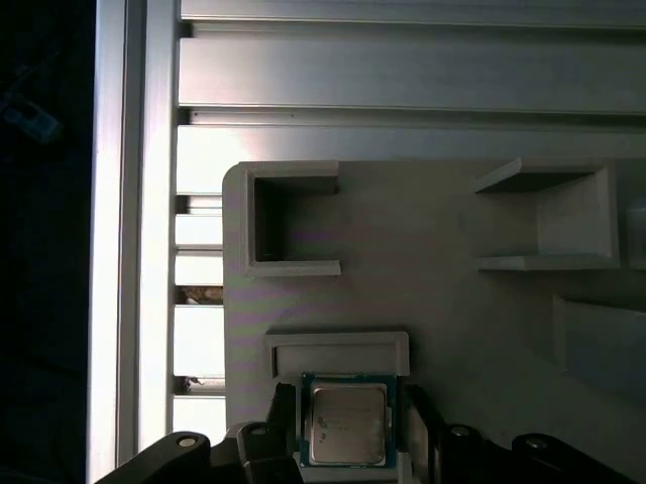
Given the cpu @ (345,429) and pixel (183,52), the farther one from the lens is pixel (183,52).
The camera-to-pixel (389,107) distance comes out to 0.179 m.
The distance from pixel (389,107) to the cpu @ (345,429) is 0.137 m.
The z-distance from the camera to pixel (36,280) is 0.990 m.
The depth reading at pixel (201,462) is 0.096 m.
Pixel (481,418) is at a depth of 0.171 m.
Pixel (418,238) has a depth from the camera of 0.172 m.
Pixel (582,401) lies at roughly 0.171 m from the camera.
